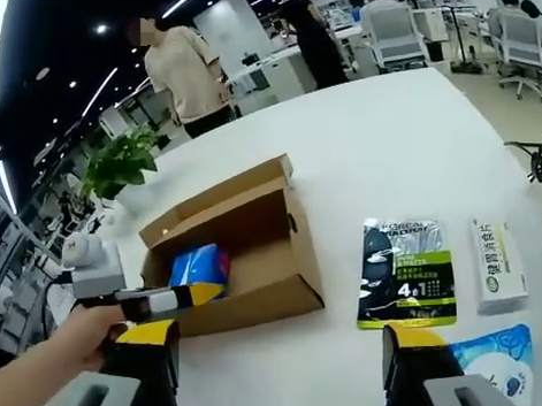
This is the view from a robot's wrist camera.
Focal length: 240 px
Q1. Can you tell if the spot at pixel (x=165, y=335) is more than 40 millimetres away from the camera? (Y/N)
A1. Y

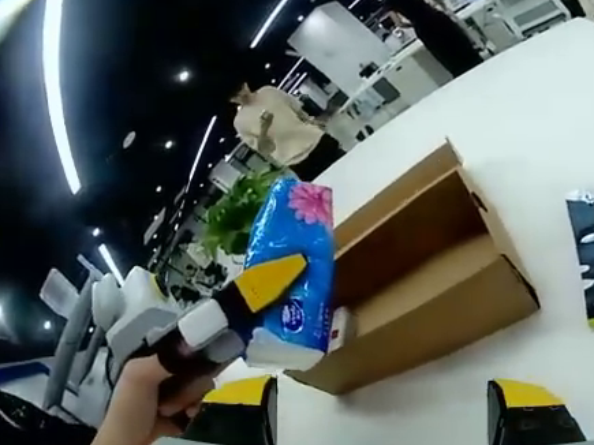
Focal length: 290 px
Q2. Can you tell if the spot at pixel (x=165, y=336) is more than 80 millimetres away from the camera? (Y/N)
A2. Y

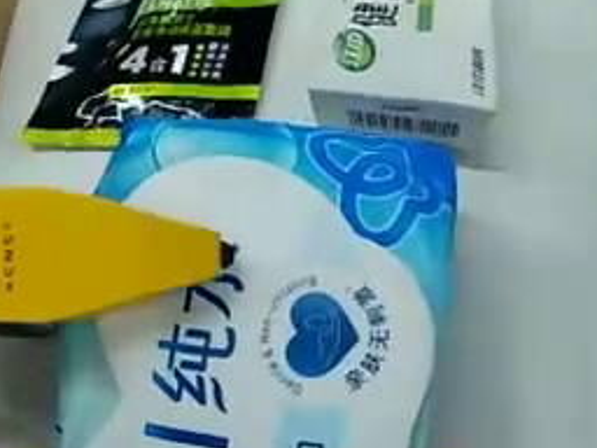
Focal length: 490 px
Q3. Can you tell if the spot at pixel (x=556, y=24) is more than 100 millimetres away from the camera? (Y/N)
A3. Y

